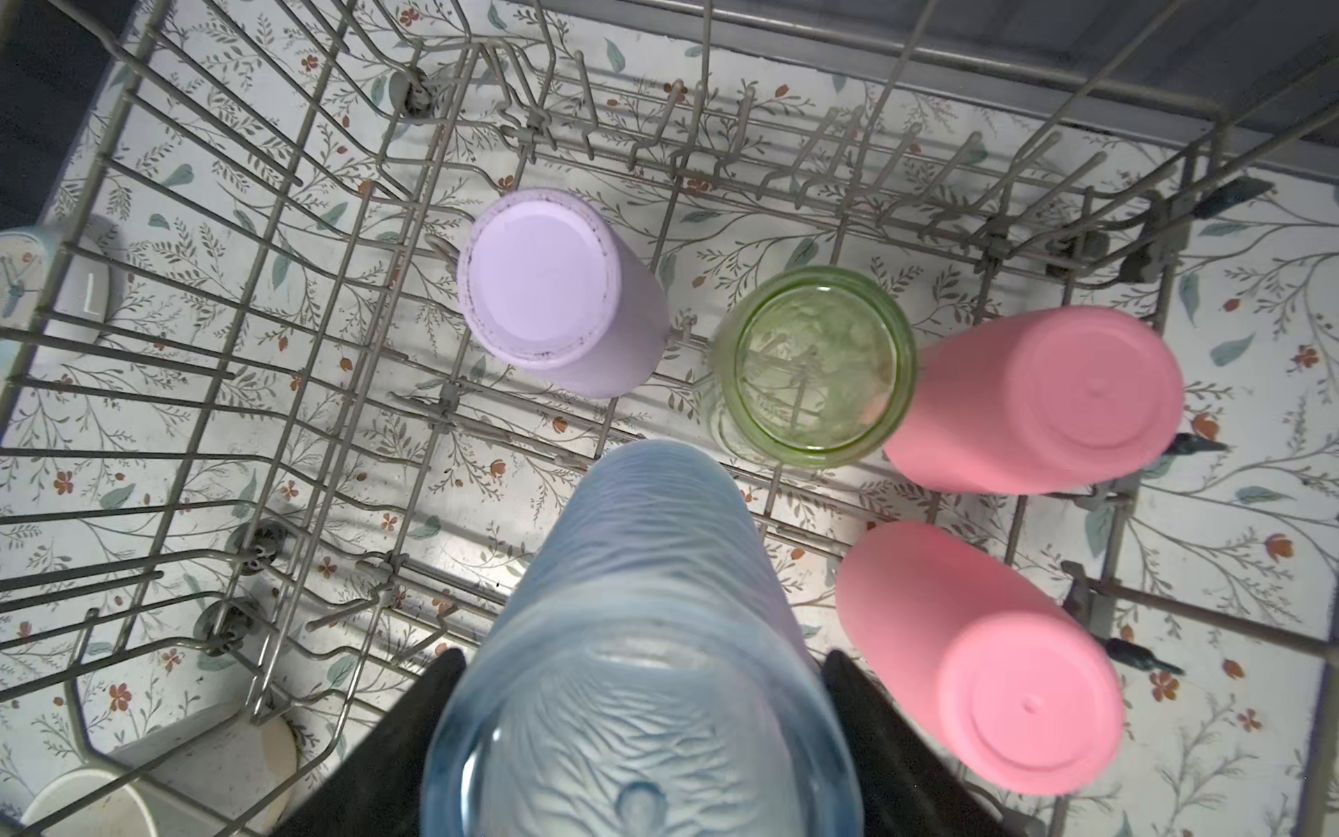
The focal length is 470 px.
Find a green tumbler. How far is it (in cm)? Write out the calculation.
Location: (811, 367)
Endpoints: (726, 409), (909, 325)
Apparent size = sqrt((909 - 726)^2 + (409 - 325)^2) = 201 px
Actual size ≈ 6.0 cm
Distance from the camera = focal length * actual size / apparent size = 470 * 6.0 / 201 = 14.0 cm
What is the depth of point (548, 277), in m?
0.166
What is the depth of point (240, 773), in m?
0.279
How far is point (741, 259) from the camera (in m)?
0.339
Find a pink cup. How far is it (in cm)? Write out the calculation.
Location: (1036, 398)
Endpoints: (1018, 314), (1045, 493)
Apparent size = sqrt((1045 - 1018)^2 + (493 - 314)^2) = 181 px
Actual size ≈ 6.6 cm
Distance from the camera = focal length * actual size / apparent size = 470 * 6.6 / 181 = 17.1 cm
